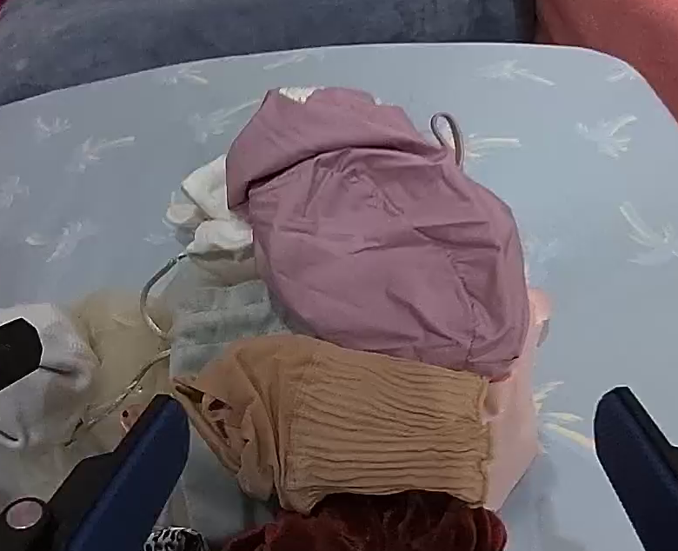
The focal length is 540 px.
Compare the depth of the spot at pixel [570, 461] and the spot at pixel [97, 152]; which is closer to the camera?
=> The spot at pixel [570, 461] is closest.
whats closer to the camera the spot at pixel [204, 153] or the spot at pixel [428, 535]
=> The spot at pixel [428, 535] is closer to the camera.
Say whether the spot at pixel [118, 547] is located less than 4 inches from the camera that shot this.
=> Yes
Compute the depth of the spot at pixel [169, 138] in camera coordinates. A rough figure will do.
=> About 14 inches.
